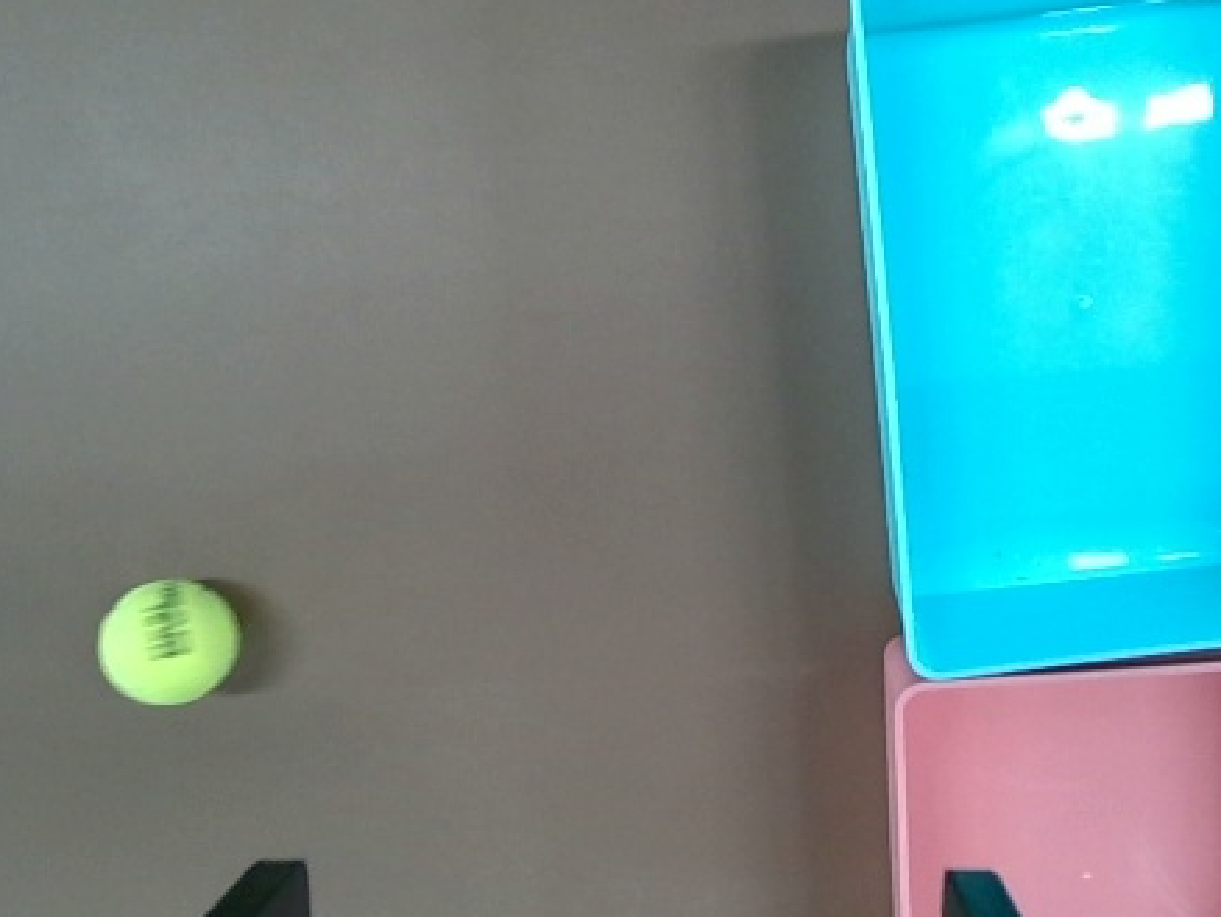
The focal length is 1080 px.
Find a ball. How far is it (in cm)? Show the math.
Location: (165, 639)
Endpoints: (170, 578), (170, 706)
Size in pixels = 706 - 578 = 128 px
Physical size ~ 6.9 cm
Depth = focal length * physical size / size in pixels = 1080 * 6.9 / 128 = 58.2 cm
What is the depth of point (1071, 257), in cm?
56.0
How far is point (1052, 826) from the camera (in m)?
0.615
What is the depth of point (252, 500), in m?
0.591
